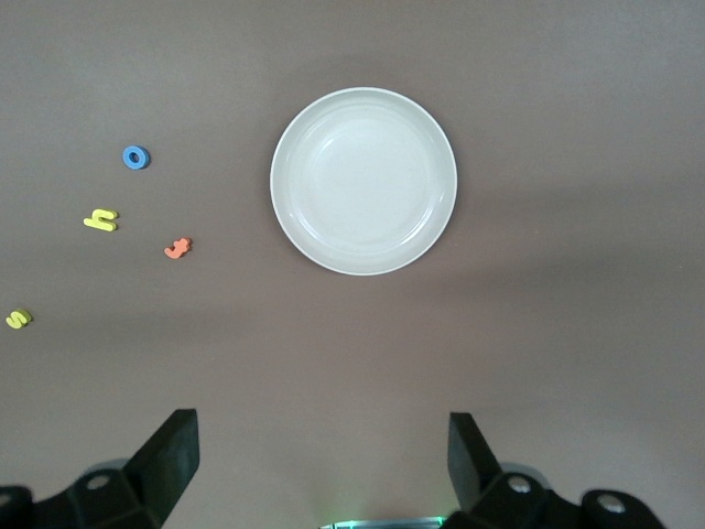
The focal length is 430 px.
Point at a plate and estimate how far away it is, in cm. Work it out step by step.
Pixel: (364, 179)
Opposite edges: (363, 87), (363, 274)
Size in the image = 274 - 87 = 187 px
Physical size ≈ 19.9 cm
Depth = focal length · physical size / size in the image = 430 · 19.9 / 187 = 45.8 cm
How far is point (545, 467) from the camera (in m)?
0.595
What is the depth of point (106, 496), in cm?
10.1
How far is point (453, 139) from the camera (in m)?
0.457
